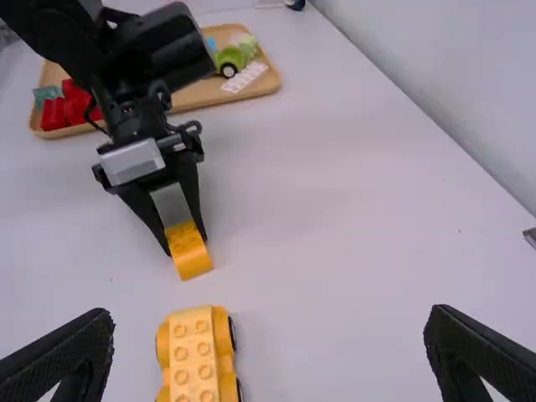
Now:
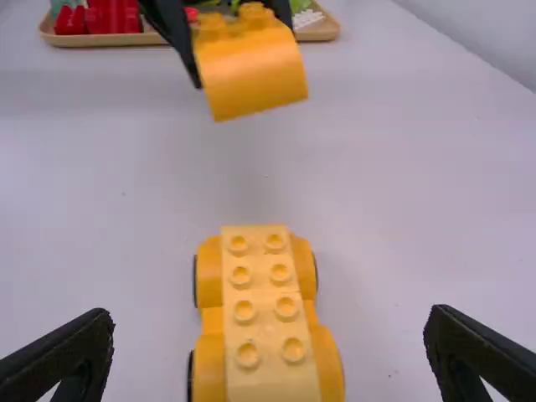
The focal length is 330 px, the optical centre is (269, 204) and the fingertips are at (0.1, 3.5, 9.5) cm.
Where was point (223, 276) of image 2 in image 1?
[169, 353]
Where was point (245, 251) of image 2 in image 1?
[182, 335]
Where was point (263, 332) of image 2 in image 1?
[190, 387]
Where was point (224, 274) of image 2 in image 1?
[170, 351]
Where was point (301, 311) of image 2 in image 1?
[214, 371]
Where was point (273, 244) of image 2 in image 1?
[199, 327]
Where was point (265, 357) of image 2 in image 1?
out of view
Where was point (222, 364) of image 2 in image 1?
out of view
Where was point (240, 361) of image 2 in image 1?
out of view
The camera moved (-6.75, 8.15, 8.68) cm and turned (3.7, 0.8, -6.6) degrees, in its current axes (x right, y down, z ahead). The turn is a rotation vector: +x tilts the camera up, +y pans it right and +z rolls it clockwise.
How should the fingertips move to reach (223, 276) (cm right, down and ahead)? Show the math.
Same point in image 1: (169, 353)
Lens distortion: small
Corrected for the turn = (169, 353) rotated by (-3.7, -0.8, 6.6) degrees = (142, 367)
Disparity in y = 367 − 276 = 91 px
Pixels from centre = 367 − 204 = 163 px
Depth = (focal length × move down − pixels from centre × move ahead) ÷ disparity = (330 × 8.15 − 163 × 8.68) ÷ 91 = (2689.5 − 1414.84) ÷ 91 = 1274.66 ÷ 91 = 14.0 cm
Right of the camera = (x − centre x) × depth ÷ focal length = (223 − 269) × 14.0 ÷ 330 = -2.0 cm
Down from the camera = (y − centre y) × depth ÷ focal length = (276 − 204) × 14.0 ÷ 330 = 3.1 cm
From the fingertips = (right, down, depth) − fingertips = (-2.0, 3.1, 14.0) − (0.1, 3.5, 9.5) = (-2.1, -0.4, 4.5) cm
Between the fingers? no
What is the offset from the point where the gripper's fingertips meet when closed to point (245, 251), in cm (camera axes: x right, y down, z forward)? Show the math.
Same point in image 1: (182, 335)
Lens distortion: small
Corrected for the turn = (182, 335) rotated by (-3.7, -0.8, 6.6) degrees = (158, 349)
Disparity in y = 349 − 251 = 98 px
Pixels from centre = 349 − 204 = 145 px
Depth = (focal length × move down − pixels from centre × move ahead) ÷ disparity = (330 × 8.15 − 145 × 8.68) ÷ 98 = (2689.5 − 1258.6) ÷ 98 = 1430.9 ÷ 98 = 14.6 cm
Right of the camera = (x − centre x) × depth ÷ focal length = (245 − 269) × 14.6 ÷ 330 = -1.1 cm
Down from the camera = (y − centre y) × depth ÷ focal length = (251 − 204) × 14.6 ÷ 330 = 2.1 cm
From the fingertips = (right, down, depth) − fingertips = (-1.1, 2.1, 14.6) − (0.1, 3.5, 9.5) = (-1.2, -1.4, 5.1) cm
Between the fingers? no
